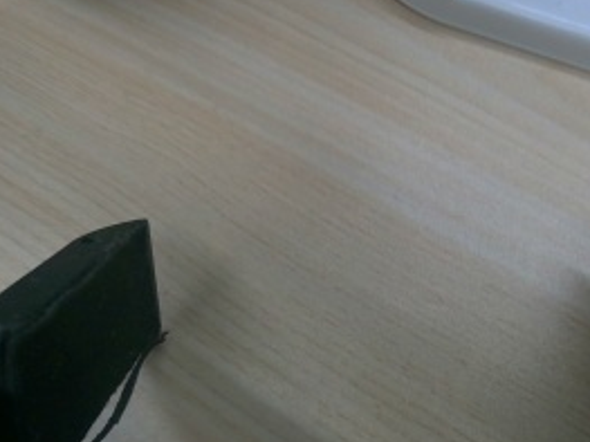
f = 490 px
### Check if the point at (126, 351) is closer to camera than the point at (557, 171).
Yes.

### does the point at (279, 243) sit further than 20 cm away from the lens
No.

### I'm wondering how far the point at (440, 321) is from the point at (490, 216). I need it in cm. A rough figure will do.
3

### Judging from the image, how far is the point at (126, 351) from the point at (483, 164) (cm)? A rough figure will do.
8

